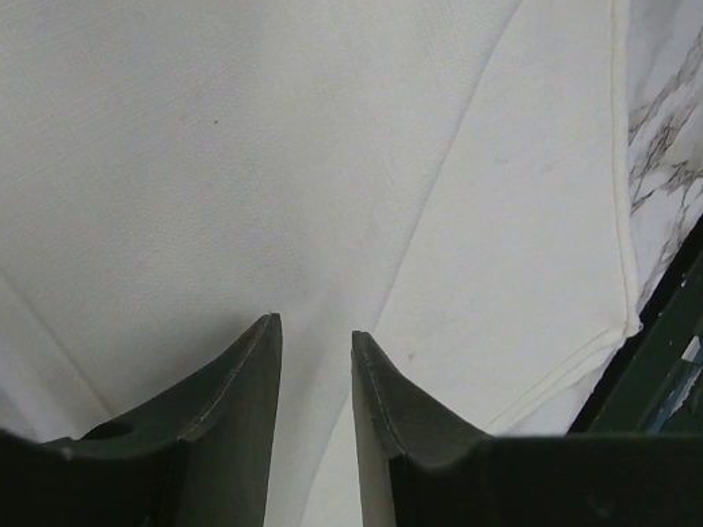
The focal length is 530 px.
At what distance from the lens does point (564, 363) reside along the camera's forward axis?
0.26m

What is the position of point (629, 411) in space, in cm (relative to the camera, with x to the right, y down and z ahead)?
(16.2, 8.6, 31.2)

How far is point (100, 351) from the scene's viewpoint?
146 mm

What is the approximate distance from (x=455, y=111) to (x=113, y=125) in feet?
0.37

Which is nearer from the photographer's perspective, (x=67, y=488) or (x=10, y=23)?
(x=67, y=488)

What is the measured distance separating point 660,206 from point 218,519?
0.26 metres

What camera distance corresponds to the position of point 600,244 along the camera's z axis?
250 mm

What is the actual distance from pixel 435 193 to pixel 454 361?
7.4cm

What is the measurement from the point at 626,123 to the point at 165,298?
0.20 metres

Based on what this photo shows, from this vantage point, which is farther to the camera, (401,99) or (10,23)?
(401,99)

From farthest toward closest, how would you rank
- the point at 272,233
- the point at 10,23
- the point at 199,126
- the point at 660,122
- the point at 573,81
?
the point at 660,122 > the point at 573,81 > the point at 272,233 > the point at 199,126 > the point at 10,23

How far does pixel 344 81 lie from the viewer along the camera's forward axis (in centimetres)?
16.2

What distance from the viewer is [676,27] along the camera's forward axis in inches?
9.20

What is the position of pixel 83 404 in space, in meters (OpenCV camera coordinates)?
(-0.077, 0.040, 0.147)

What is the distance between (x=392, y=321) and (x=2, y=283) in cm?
12.6

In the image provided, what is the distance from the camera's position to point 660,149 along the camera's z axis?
25.3 cm

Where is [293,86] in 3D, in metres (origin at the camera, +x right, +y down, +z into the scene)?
(-0.017, -0.051, 0.154)

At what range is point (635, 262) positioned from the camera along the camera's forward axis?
0.885 feet

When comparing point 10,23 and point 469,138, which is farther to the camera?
point 469,138

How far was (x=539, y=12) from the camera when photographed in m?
0.19

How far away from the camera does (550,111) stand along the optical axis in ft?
0.69

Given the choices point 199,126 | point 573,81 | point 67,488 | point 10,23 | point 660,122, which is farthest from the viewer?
point 660,122

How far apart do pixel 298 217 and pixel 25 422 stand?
0.320 ft
